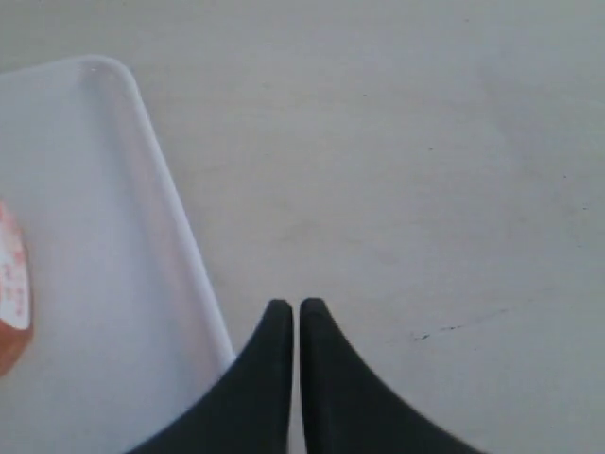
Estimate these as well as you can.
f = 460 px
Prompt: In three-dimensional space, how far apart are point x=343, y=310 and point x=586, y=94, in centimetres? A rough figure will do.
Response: 24 cm

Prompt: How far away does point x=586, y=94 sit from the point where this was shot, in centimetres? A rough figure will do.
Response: 33 cm

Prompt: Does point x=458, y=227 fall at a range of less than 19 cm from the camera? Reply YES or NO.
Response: NO

